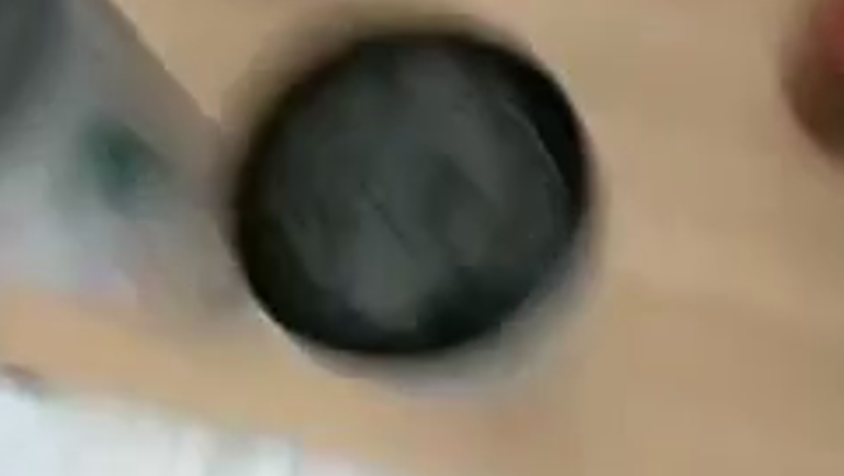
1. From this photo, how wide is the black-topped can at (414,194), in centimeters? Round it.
Approx. 5 centimeters
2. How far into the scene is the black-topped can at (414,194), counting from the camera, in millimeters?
Approx. 172 millimeters
